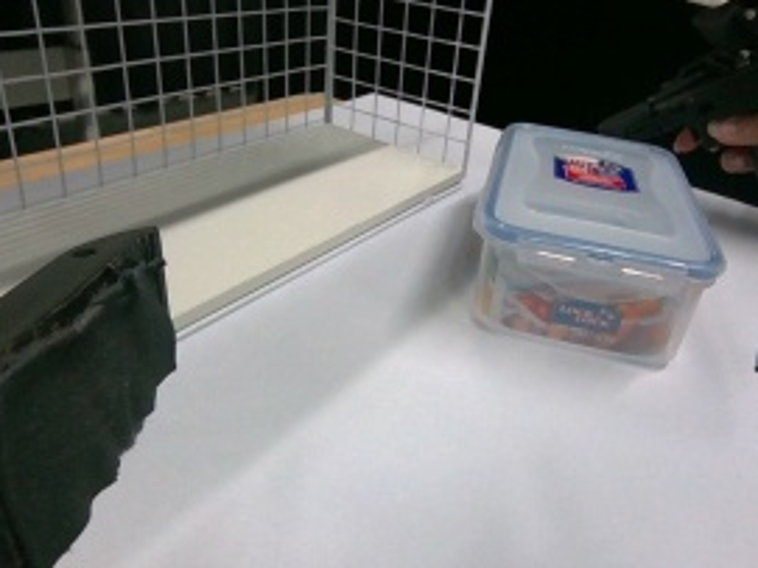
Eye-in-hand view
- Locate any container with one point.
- 591,244
